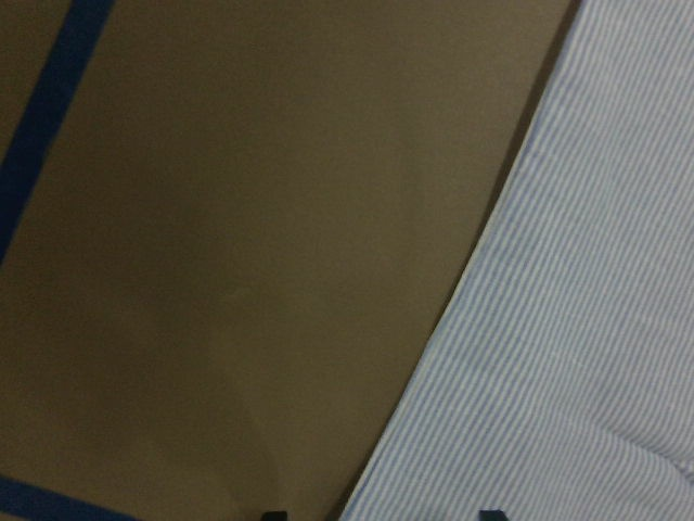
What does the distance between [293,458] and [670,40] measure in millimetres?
183

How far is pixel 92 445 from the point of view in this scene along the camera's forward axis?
14.3cm

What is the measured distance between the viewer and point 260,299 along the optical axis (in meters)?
0.149

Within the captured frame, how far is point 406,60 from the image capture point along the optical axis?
15.2 cm

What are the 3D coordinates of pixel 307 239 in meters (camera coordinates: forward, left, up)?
(0.150, 0.012, 0.007)

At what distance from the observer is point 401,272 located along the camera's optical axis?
155mm

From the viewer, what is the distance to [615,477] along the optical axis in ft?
0.559

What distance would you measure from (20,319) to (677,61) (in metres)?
0.220

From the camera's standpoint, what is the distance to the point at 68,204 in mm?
139

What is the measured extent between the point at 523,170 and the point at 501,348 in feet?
0.187

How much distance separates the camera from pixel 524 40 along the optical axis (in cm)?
15.8

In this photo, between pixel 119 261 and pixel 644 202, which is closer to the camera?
pixel 119 261

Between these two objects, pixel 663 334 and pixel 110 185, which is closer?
pixel 110 185

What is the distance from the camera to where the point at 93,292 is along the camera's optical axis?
14.1cm

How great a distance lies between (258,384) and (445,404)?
5.9 cm

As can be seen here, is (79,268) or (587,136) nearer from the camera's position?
(79,268)

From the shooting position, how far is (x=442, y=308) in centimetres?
15.8

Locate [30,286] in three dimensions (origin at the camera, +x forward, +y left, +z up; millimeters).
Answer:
(138, 87, -6)

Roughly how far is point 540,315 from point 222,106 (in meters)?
0.117

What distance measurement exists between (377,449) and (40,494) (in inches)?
3.84

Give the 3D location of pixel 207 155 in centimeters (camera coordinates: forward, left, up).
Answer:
(14.4, 4.0, 3.1)
